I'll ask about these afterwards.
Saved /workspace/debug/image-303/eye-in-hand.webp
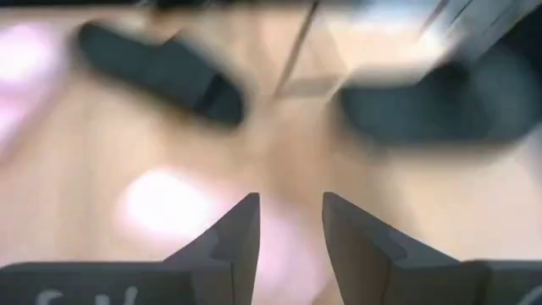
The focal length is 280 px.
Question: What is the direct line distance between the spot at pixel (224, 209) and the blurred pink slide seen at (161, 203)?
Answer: About 0.079 m.

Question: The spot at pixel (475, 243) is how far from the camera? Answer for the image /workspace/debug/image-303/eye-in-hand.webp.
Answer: About 0.391 m.

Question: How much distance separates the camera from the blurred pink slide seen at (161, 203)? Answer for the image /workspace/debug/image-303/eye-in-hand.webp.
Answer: About 0.342 m.

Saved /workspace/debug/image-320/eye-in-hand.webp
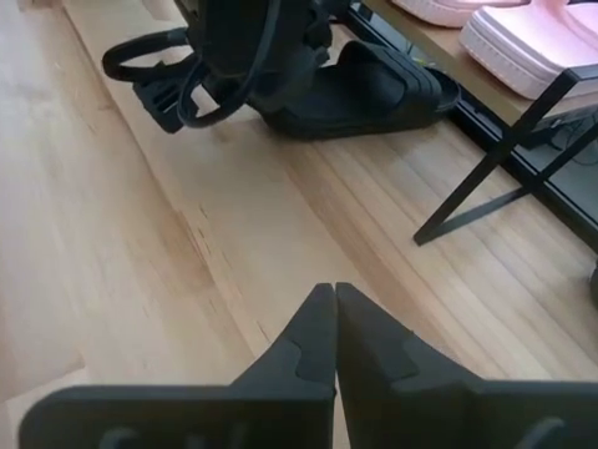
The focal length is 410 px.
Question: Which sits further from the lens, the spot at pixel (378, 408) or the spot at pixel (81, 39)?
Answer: The spot at pixel (81, 39).

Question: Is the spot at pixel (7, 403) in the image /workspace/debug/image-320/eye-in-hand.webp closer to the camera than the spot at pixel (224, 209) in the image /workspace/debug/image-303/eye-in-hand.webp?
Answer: Yes.

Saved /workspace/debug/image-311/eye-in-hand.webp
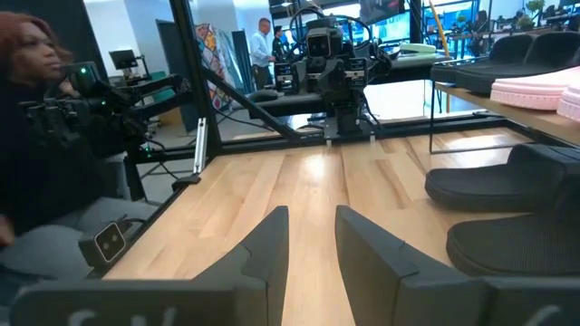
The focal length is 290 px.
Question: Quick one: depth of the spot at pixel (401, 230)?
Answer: About 0.387 m.

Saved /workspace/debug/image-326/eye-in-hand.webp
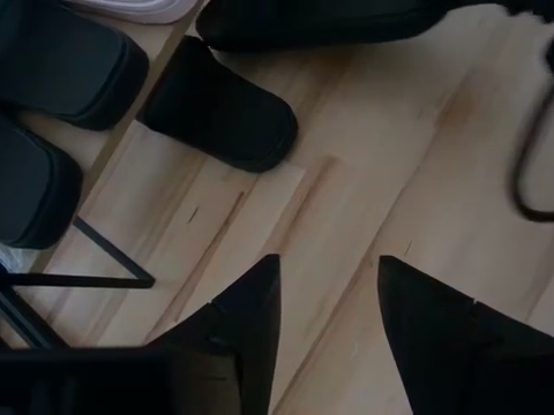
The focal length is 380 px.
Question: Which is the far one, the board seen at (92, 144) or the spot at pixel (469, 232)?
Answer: The spot at pixel (469, 232).

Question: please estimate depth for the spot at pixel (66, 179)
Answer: About 0.249 m.

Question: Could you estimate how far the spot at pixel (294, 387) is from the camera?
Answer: About 0.340 m.

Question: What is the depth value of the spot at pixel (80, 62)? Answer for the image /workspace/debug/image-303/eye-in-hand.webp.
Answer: About 0.407 m.

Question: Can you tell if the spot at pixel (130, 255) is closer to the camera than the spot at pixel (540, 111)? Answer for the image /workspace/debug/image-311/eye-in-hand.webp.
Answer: No.

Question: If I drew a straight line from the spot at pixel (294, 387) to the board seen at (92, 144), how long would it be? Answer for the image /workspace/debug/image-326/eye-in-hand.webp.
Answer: About 0.266 m.

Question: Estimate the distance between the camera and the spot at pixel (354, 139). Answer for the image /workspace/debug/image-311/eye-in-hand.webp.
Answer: About 0.736 m.

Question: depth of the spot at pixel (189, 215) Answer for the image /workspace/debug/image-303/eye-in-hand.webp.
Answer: About 0.342 m.

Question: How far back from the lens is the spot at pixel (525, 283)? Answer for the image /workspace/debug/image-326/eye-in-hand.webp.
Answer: About 0.298 m.

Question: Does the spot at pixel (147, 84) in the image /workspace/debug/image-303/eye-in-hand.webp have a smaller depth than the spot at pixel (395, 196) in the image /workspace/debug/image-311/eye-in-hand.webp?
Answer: Yes.

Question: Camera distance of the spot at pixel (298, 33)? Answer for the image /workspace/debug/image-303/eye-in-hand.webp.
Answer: About 0.512 m.

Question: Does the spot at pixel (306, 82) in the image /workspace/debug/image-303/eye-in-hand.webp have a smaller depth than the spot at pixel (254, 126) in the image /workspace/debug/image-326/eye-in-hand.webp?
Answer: No.

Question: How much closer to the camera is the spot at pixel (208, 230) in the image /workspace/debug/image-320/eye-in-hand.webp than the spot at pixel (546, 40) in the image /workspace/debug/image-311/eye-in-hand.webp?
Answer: 0.104 m.

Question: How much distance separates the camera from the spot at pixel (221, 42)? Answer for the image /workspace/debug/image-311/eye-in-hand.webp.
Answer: About 4.180 m.

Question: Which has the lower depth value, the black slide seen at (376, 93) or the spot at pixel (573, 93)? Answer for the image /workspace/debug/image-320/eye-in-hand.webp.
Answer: The spot at pixel (573, 93).

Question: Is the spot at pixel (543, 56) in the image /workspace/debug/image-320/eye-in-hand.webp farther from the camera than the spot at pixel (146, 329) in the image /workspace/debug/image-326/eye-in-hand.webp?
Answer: No.

